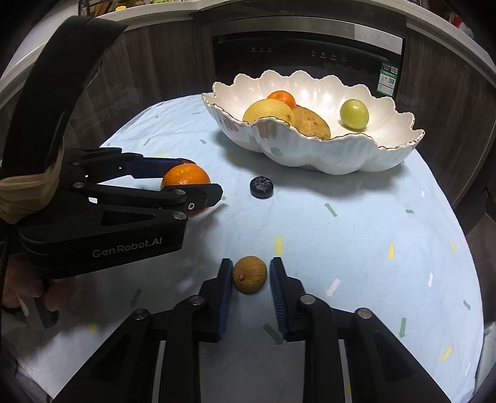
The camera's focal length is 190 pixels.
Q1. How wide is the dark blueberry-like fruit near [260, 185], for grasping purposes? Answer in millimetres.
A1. 21

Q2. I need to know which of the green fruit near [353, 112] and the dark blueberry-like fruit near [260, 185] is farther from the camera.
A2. green fruit

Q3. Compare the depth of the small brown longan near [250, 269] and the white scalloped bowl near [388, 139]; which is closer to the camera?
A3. small brown longan

